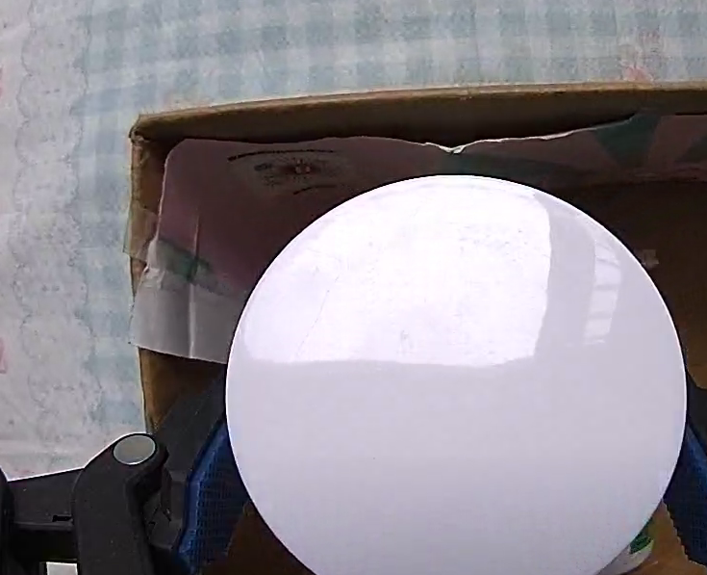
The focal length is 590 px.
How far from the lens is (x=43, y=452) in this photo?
0.23m

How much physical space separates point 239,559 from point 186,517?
0.07 metres

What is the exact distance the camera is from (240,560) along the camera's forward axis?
0.463 ft

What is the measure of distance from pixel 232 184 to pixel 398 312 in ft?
0.22

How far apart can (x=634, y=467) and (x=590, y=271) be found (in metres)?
0.03

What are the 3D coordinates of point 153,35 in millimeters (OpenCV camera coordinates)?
(-89, -102, 226)

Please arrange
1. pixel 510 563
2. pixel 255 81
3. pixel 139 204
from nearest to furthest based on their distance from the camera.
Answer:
pixel 510 563 < pixel 139 204 < pixel 255 81

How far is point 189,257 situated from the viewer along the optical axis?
0.13 m

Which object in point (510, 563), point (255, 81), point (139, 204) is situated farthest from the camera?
point (255, 81)

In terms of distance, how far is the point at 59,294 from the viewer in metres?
0.23

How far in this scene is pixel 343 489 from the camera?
0.08 metres

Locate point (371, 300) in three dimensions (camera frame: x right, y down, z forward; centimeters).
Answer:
(0.3, 0.2, 8.6)

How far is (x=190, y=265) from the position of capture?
0.433 ft

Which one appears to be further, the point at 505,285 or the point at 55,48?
the point at 55,48

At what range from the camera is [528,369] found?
0.08 meters

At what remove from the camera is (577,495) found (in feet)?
0.25

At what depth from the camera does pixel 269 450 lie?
84 mm

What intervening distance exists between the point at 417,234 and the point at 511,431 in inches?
1.24

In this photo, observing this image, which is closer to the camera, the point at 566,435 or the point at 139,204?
the point at 566,435

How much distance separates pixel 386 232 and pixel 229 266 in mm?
71

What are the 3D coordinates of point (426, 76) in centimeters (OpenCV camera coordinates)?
(2.6, -7.7, 20.6)
